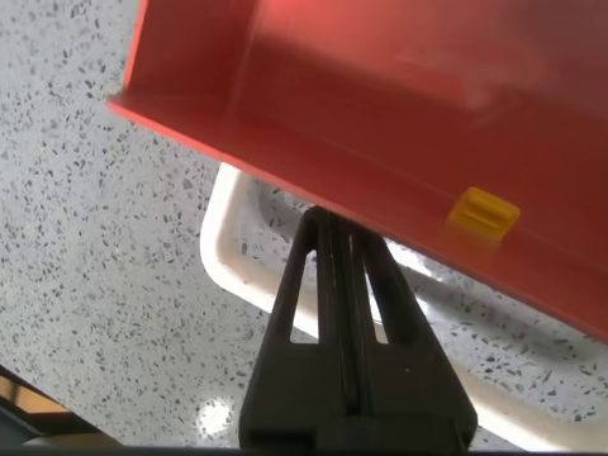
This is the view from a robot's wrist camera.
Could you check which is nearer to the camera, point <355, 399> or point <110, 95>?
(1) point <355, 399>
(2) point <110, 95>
1

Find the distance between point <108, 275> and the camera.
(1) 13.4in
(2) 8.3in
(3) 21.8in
2

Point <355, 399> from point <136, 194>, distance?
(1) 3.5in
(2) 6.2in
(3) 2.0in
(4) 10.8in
2

